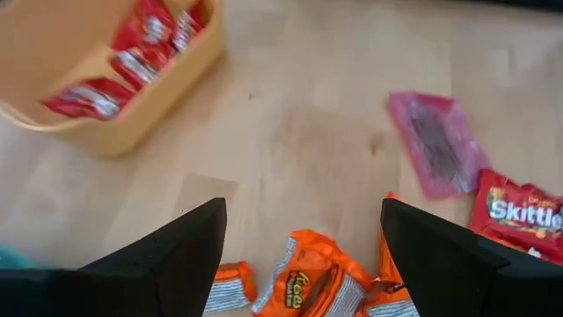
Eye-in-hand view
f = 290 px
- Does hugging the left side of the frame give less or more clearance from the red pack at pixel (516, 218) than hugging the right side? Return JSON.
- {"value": "more"}
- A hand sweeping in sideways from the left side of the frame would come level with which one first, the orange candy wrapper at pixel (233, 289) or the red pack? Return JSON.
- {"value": "the orange candy wrapper"}
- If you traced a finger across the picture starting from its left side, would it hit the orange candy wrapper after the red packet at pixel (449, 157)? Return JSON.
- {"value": "no"}
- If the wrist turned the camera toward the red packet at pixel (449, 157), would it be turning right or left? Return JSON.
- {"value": "right"}
